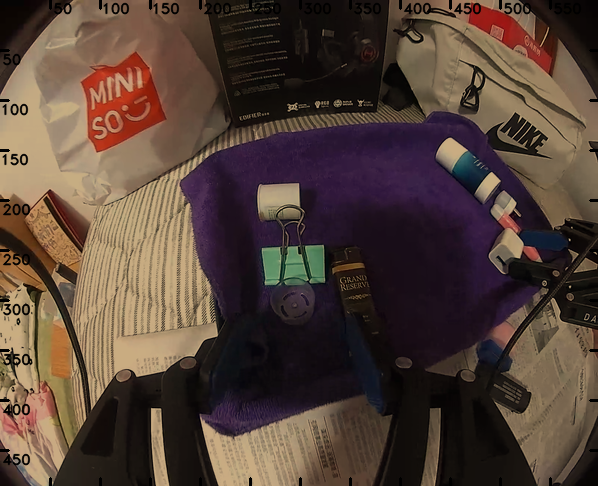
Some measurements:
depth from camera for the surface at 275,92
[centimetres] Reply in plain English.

From the lens, the surface at 275,92 is about 23.1 cm away.

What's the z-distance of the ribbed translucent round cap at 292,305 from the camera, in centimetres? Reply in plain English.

The distance from the camera to the ribbed translucent round cap at 292,305 is 15.1 cm.

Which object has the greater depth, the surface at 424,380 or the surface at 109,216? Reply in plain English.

As for the surface at 424,380 and the surface at 109,216, the farther away is the surface at 109,216.

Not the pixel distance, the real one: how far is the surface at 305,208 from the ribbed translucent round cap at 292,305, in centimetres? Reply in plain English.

The Euclidean distance from the surface at 305,208 to the ribbed translucent round cap at 292,305 measures 8.3 cm.

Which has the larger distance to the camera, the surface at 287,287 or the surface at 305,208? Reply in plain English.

Of the surface at 287,287 and the surface at 305,208, the camera is farther from the surface at 305,208.

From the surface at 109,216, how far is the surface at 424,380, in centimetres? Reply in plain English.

A straight line from the surface at 109,216 to the surface at 424,380 would be 33.9 cm long.

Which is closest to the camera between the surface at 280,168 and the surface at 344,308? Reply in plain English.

Measured from the camera, the closer of the surface at 280,168 and the surface at 344,308 is the surface at 344,308.

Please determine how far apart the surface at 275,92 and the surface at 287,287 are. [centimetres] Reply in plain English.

The real-world distance between the surface at 275,92 and the surface at 287,287 is approximately 24.1 cm.

